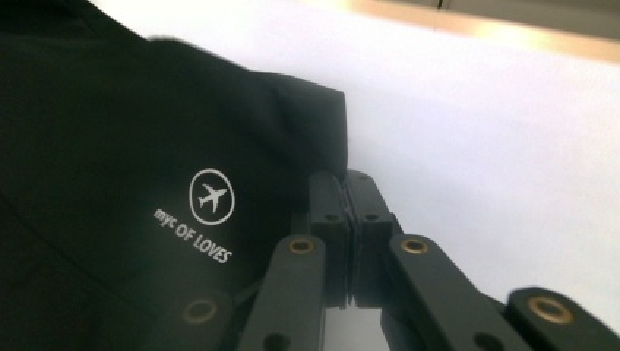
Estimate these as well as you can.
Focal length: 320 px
(1) What distance is there between the spot at pixel column 132, row 258 and the spot at pixel column 445, row 233? I need it in inches. Just the number.
Solution: 6.1
(2) What distance is there between the spot at pixel column 101, row 220 and the spot at pixel column 25, row 94? I need it in inches. Just the number.
Solution: 4.3
(3) What distance is there between the spot at pixel column 268, row 114 and the spot at pixel column 377, row 303? I need it in inches. Just the number.
Solution: 4.5
(4) Would the spot at pixel column 445, row 233 be farther from the viewpoint than the spot at pixel column 377, row 303?
Solution: Yes.
